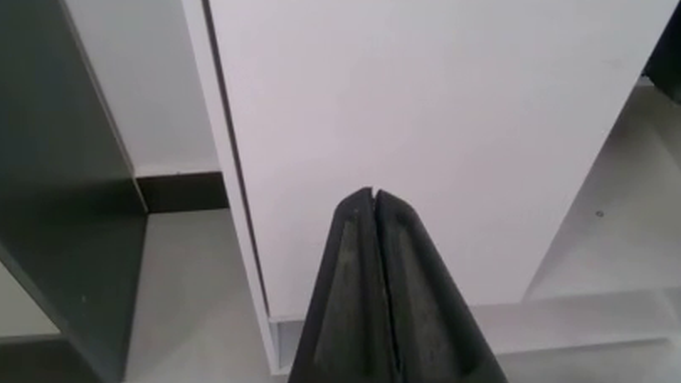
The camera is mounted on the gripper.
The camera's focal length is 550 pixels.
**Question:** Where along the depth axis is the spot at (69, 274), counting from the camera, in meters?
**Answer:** Maybe 0.481 meters.

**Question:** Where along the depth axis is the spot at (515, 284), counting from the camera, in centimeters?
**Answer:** Its depth is about 47.4 centimeters.

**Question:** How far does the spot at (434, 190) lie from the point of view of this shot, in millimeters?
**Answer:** Around 373 millimeters.

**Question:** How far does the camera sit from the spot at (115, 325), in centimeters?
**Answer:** 57.6 centimeters.

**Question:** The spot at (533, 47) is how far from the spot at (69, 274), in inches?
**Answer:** 16.4 inches or so.

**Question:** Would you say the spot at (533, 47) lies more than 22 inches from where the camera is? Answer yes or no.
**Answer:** no

